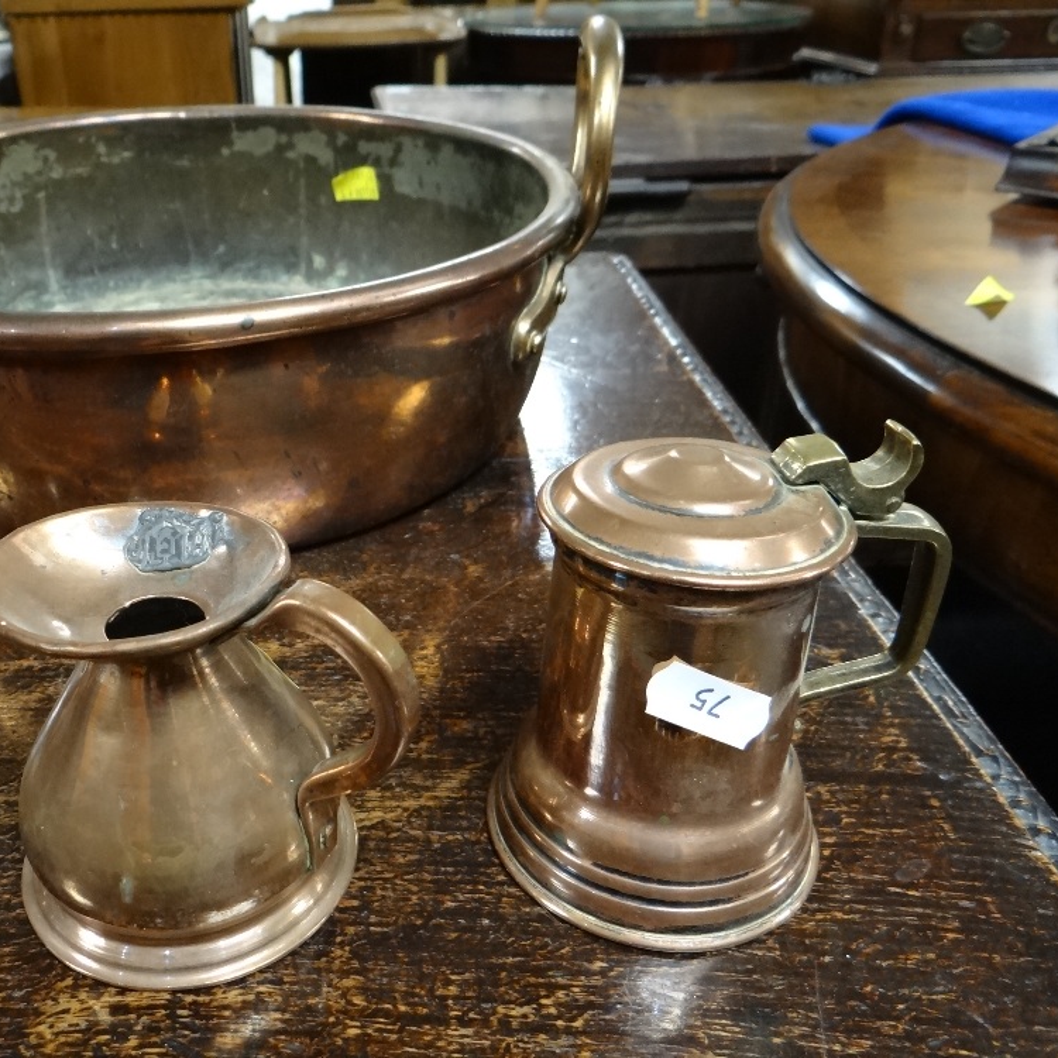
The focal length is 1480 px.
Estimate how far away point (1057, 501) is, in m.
0.49
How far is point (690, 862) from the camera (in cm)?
39.2
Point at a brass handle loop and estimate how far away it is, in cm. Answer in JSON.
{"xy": [583, 172], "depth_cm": 58.4}
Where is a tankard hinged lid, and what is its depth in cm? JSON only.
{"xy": [696, 514], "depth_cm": 36.2}
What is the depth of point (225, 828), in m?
0.37
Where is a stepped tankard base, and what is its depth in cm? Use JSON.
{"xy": [646, 895], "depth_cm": 39.6}
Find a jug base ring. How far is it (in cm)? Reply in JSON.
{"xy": [195, 954], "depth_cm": 38.9}
